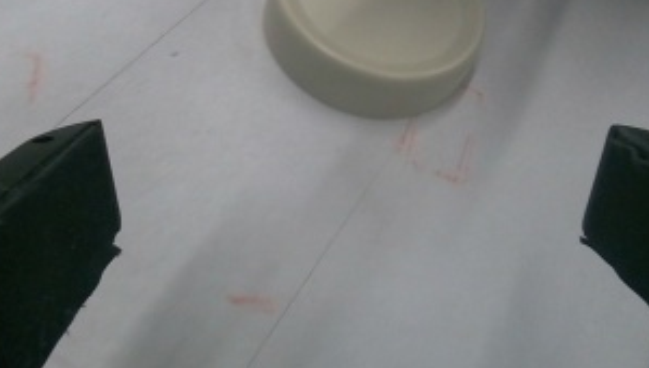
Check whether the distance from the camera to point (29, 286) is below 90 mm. Yes.
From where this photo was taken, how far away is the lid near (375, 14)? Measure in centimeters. Approx. 17.2 cm.
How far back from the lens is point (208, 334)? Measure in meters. Approx. 0.130 m.
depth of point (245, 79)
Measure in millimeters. Approx. 168 mm.
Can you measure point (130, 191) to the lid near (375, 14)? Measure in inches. Approx. 4.2 in.
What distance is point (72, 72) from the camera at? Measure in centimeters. Approx. 15.6 cm.
